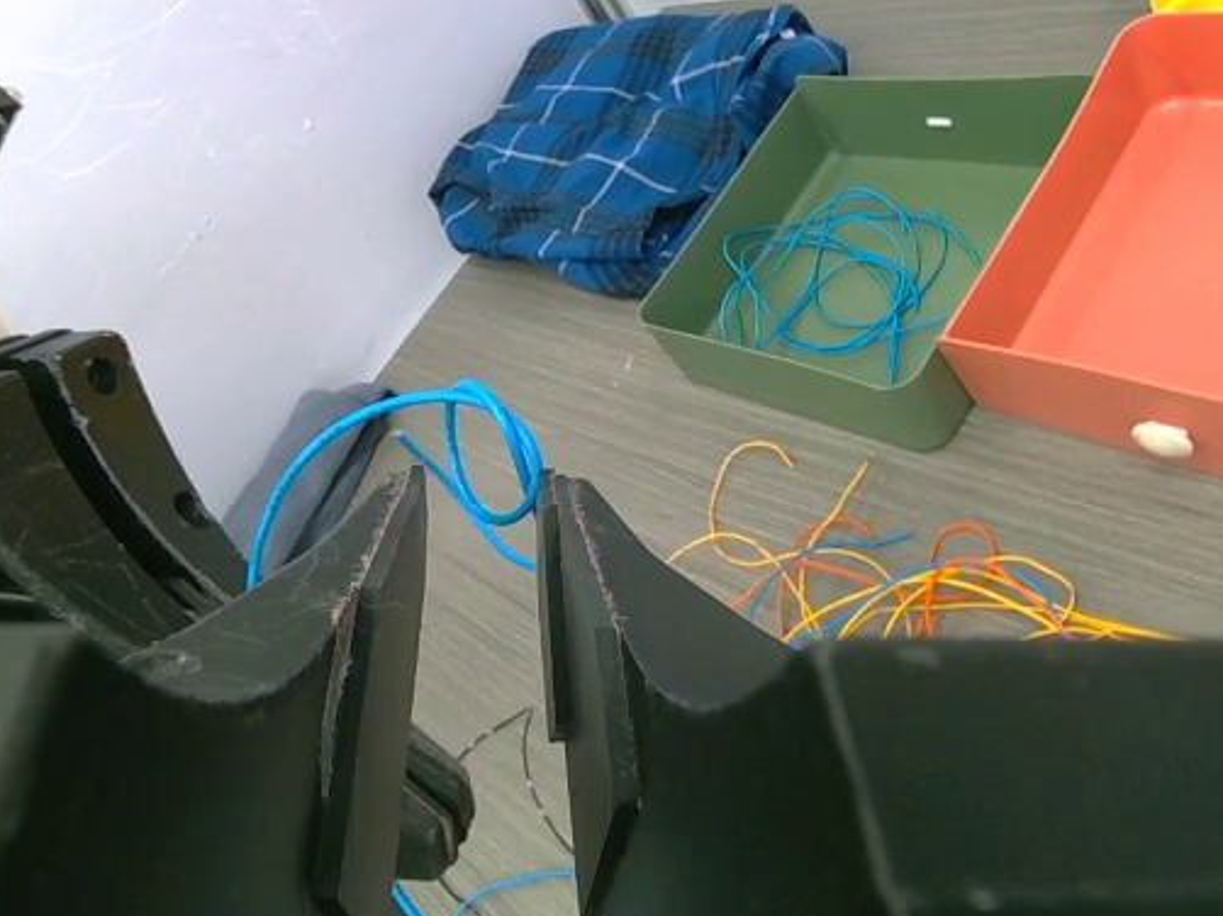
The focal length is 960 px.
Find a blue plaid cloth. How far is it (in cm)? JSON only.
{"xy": [624, 120], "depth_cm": 75.0}
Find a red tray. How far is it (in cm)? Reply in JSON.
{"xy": [1117, 315], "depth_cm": 44.8}
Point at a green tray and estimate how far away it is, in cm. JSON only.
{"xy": [961, 149], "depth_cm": 55.9}
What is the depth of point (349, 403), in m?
0.78
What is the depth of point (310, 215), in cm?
81.5
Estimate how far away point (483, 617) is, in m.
0.58
